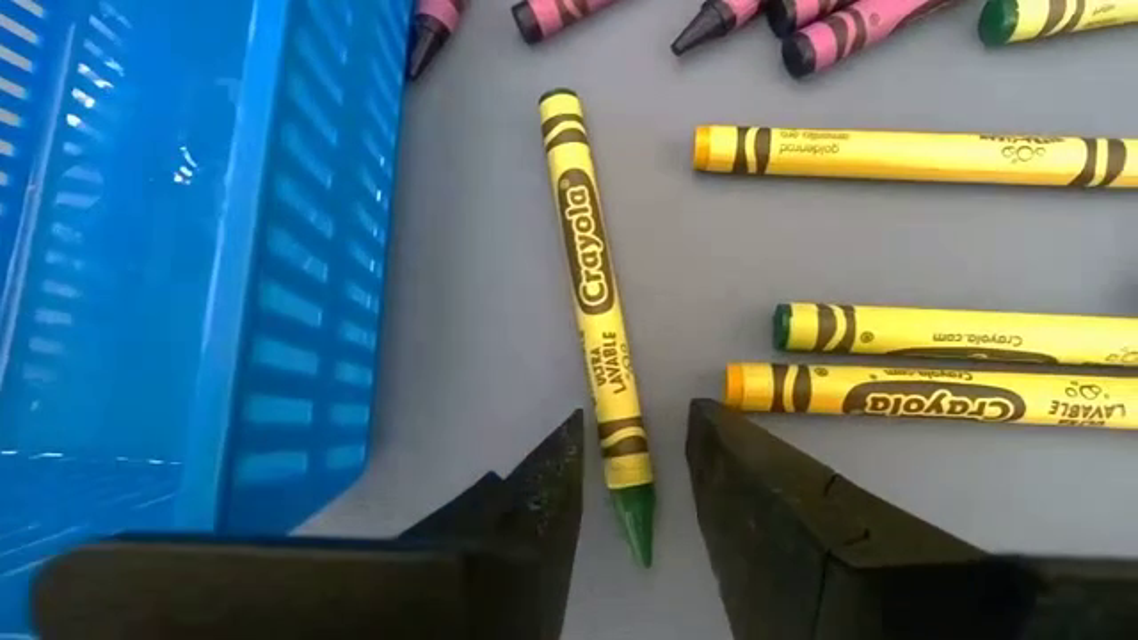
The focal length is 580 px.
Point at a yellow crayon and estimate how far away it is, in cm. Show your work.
Pixel: (587, 304)
Endpoints: (557, 90), (646, 567)
Apparent size = sqrt((646 - 557)^2 + (567 - 90)^2) = 485 px
True size ≈ 9.2 cm
Depth = focal length * true size / apparent size = 580 * 9.2 / 485 = 11.0 cm
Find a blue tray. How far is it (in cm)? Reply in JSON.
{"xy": [178, 267], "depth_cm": 12.3}
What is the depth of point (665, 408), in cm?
10.7
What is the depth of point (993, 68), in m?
0.108
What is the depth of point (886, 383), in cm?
9.8
